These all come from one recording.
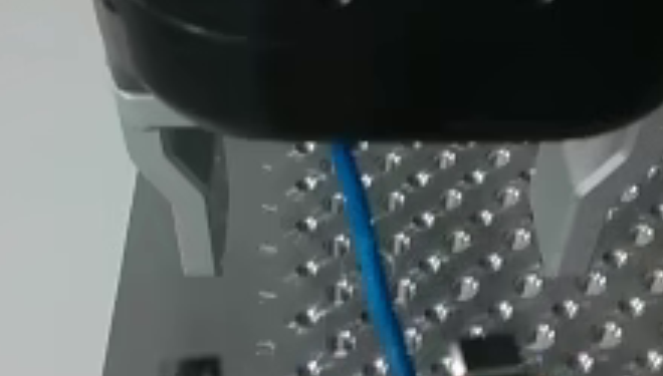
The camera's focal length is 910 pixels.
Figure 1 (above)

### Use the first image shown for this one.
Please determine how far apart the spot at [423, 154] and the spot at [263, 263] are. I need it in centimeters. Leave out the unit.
7.5

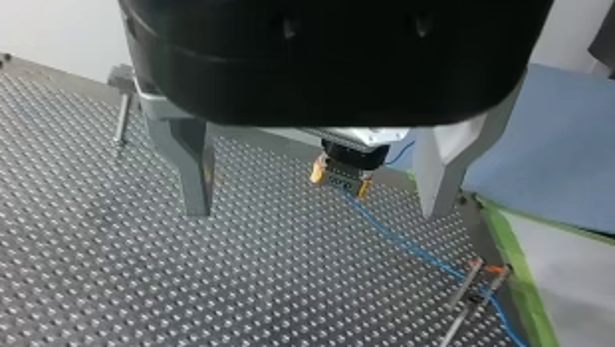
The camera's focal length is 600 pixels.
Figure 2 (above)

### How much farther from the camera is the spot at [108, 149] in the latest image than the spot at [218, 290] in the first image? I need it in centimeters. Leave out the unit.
48.5

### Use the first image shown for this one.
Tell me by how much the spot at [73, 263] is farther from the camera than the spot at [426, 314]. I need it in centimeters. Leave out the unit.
4.8

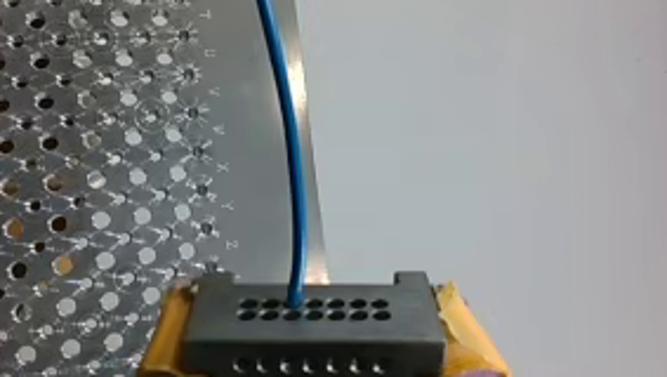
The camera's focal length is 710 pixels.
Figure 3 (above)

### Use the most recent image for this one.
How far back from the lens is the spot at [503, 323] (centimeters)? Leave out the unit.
44.4

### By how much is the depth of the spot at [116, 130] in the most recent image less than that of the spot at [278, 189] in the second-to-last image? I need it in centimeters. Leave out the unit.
49.0

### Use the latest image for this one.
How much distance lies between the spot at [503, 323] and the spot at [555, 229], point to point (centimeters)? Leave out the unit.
7.0

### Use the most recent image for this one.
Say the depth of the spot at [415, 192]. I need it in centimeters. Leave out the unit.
44.5

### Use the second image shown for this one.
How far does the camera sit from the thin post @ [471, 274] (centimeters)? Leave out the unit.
53.4

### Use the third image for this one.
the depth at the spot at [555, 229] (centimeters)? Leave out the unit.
46.1

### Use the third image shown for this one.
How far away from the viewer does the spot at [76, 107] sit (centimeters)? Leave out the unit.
34.3

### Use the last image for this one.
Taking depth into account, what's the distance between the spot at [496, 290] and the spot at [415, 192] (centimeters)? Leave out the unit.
7.9

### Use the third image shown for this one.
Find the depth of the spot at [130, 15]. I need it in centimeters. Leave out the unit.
35.6

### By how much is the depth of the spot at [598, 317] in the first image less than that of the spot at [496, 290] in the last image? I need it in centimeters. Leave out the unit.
16.4

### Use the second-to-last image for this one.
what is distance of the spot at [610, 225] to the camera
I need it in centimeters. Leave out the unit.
107.6

